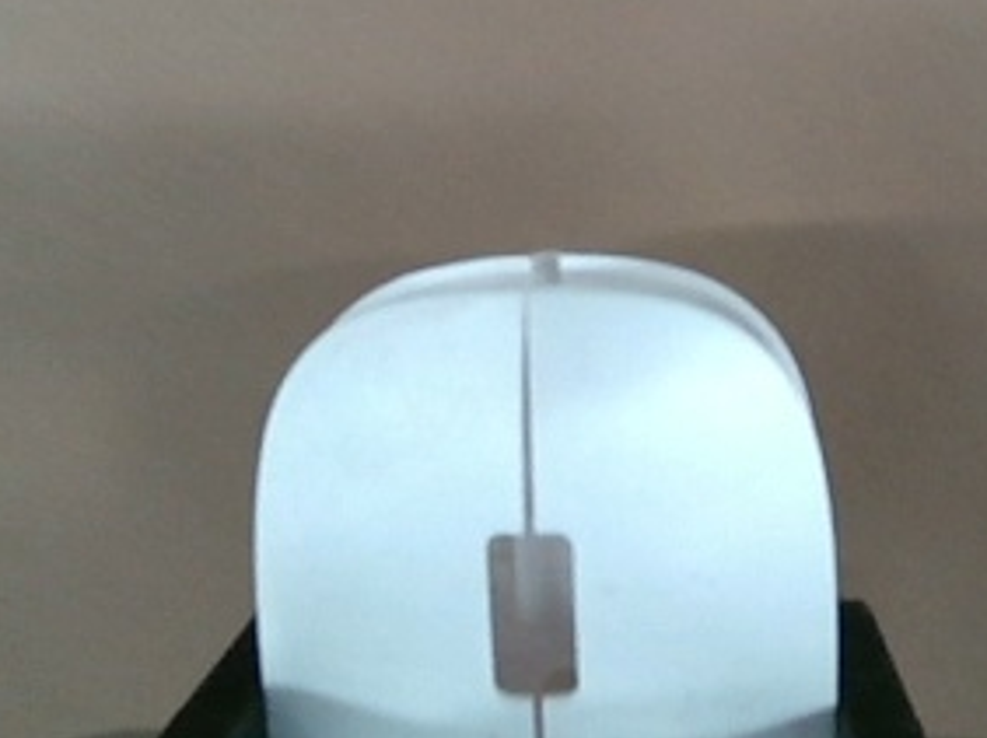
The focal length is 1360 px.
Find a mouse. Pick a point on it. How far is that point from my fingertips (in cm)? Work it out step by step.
Where the fingertips would meet: at (566, 713), depth ≈ 16.4 cm
Mouse: at (551, 519), depth ≈ 12.2 cm
Forward = object depth − fingertip depth = 12.2 − 16.4 = -4.2 cm
Right of the fingertips ≈ 0.1 cm
Down from the fingertips ≈ -3.4 cm
Straight-line distance = √(forward² + right² + down²) = √((-4.2)² + 0.1² + (-3.4)²) = 5.4 cm
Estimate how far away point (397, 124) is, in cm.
18.1
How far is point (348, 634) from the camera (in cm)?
12.4
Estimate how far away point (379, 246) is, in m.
0.18
